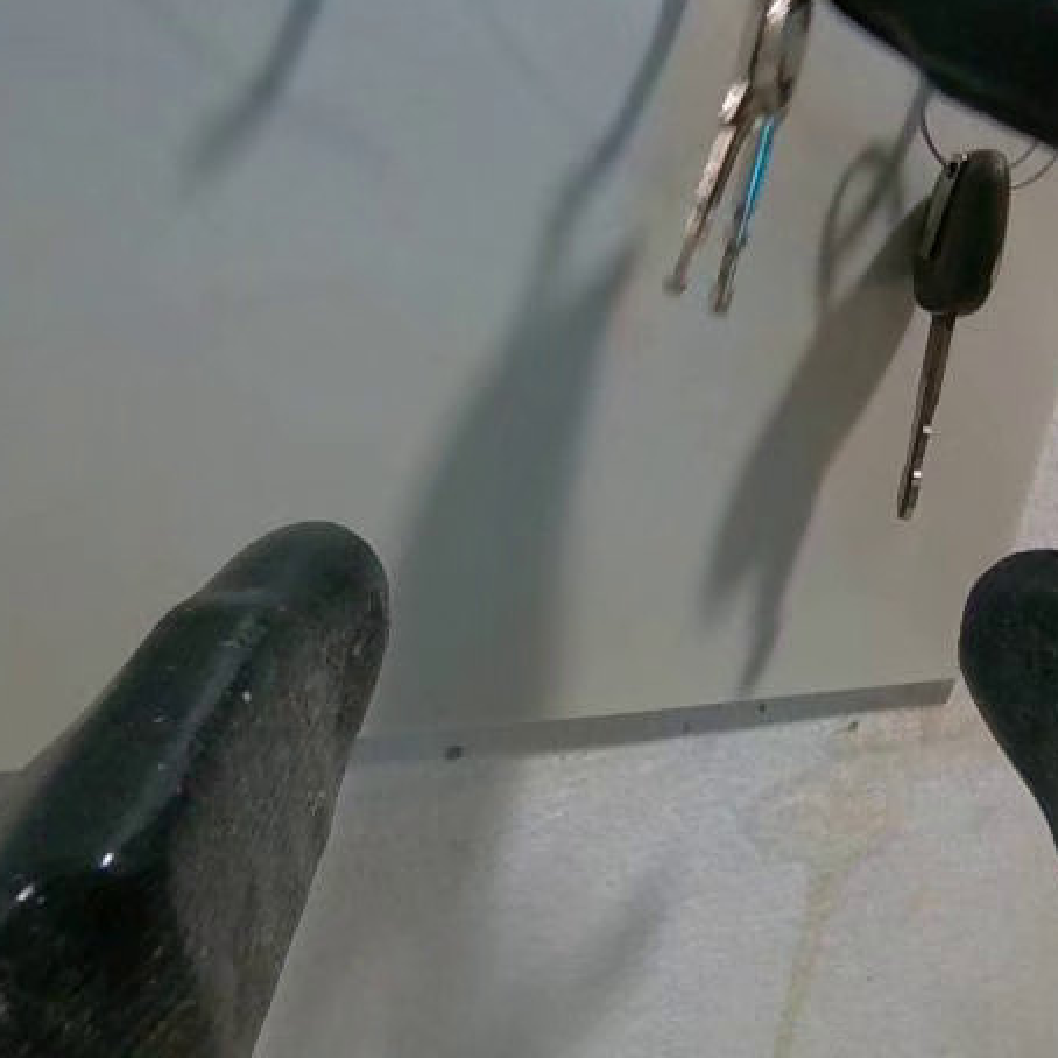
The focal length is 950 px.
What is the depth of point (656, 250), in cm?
19.0
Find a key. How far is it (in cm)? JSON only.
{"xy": [961, 248], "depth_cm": 19.2}
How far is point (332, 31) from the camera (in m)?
0.155
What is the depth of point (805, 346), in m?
0.211
